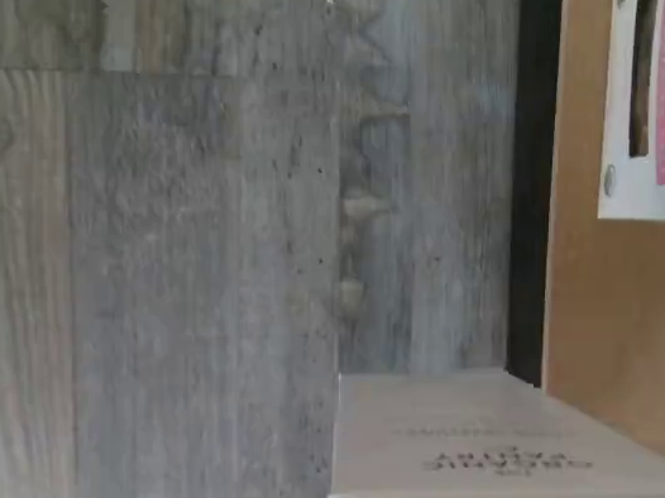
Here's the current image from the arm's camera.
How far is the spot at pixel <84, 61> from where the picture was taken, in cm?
39.8 centimeters
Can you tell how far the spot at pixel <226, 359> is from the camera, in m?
0.413 meters
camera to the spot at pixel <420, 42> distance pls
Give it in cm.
41.3 centimeters
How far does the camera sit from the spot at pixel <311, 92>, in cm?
40.9 centimeters
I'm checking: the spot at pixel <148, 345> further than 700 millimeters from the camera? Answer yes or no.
No
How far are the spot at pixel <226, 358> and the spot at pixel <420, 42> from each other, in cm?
19.9 centimeters
